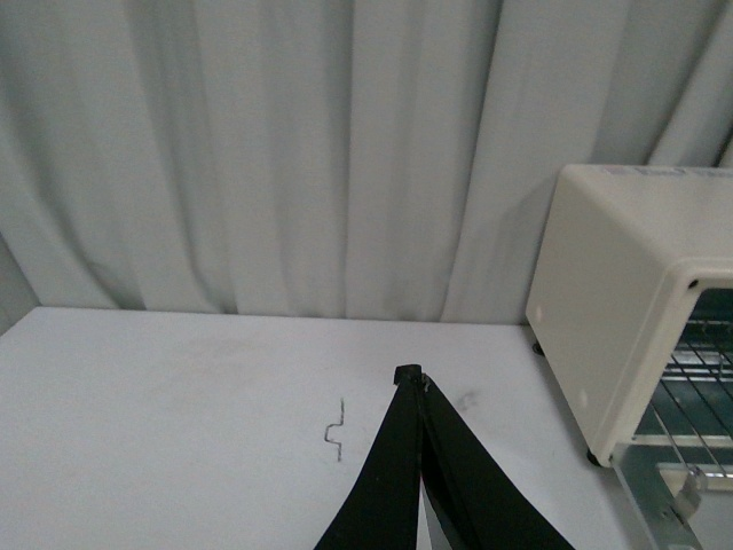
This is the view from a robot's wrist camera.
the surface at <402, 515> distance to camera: 6.1 cm
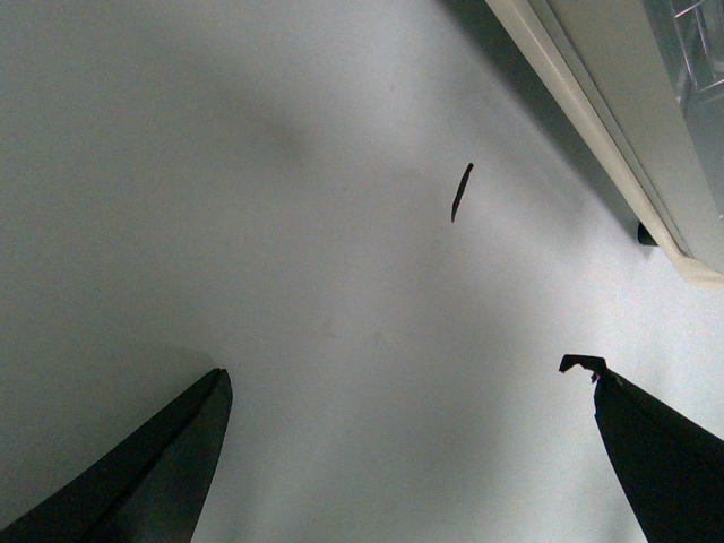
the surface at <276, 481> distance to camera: 11.4 cm
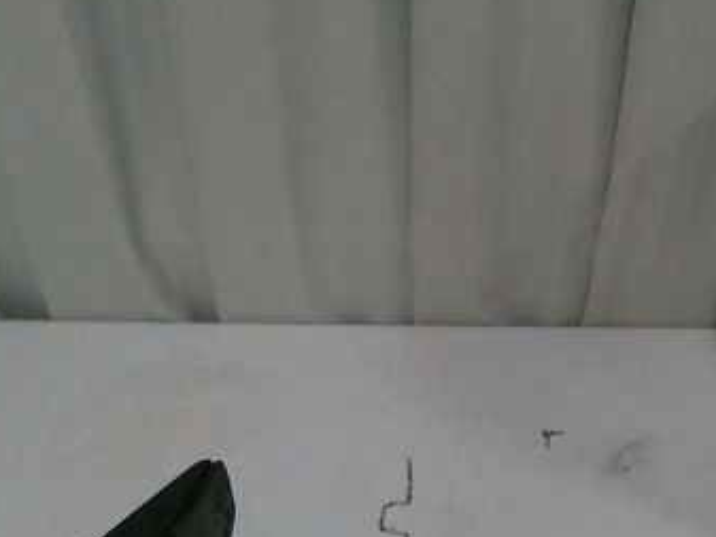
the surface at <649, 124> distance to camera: 46.3 cm
